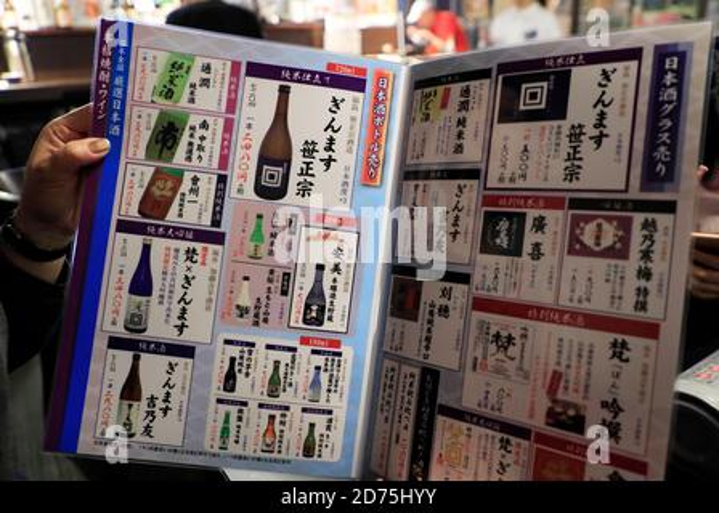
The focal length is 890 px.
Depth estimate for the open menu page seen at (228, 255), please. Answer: 23 inches.
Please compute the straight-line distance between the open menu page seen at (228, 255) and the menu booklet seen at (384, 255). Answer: 4 inches.
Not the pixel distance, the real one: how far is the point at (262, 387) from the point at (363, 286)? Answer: 4 inches.
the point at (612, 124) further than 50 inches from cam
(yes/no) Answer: No.
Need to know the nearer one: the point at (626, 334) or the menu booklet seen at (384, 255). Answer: The point at (626, 334).
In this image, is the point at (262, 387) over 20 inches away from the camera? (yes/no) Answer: Yes.
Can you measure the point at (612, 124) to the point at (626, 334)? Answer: 5 inches.
